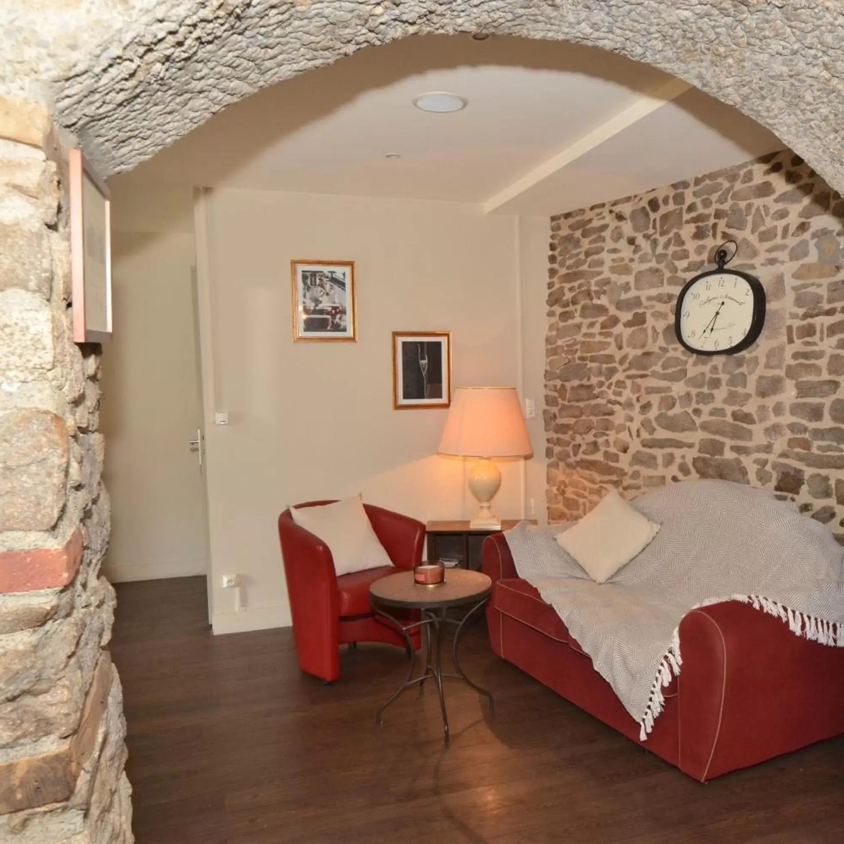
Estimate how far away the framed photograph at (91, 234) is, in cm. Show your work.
Edge pixels: (80, 149), (85, 343)
Actual size ≈ 34.5 cm
Apparent size = √((85 − 80)² + (343 − 149)²) = 194 px
Focal length ≈ 800 px
Depth = focal length × actual size ÷ apparent size = 800 × 34.5 ÷ 194 = 142.3 cm
